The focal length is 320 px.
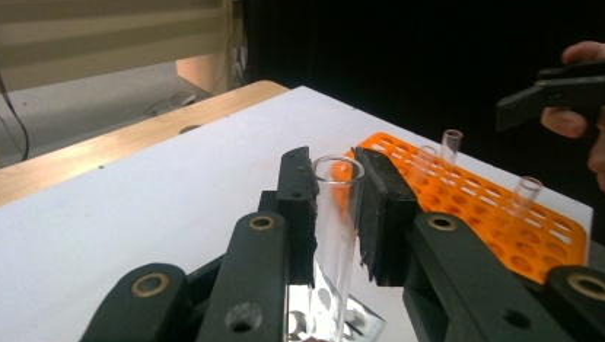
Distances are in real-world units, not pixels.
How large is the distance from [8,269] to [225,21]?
169.1cm

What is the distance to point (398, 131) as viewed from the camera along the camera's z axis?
0.525m

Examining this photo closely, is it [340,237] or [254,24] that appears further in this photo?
[254,24]

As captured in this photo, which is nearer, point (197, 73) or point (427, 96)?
point (427, 96)

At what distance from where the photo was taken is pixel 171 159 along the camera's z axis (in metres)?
0.413

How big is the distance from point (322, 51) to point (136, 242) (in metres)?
1.219

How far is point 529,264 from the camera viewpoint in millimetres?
276

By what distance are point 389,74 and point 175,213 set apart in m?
1.024

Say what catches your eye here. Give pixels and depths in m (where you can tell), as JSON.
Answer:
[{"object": "clear glass test tube", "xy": [334, 236]}, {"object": "orange rack", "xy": [494, 214], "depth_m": 0.319}]

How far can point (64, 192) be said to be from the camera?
0.345m

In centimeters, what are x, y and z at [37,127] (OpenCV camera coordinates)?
(-133.0, -21.9, 156.1)

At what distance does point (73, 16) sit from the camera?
122.1 cm

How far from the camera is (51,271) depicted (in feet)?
0.888

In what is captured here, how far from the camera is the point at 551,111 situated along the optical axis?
0.248 m

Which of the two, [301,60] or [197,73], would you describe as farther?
[197,73]

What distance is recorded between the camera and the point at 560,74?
245 mm

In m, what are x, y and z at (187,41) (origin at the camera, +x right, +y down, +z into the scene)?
(-0.597, -0.673, 1.627)

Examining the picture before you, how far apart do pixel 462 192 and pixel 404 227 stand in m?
0.303
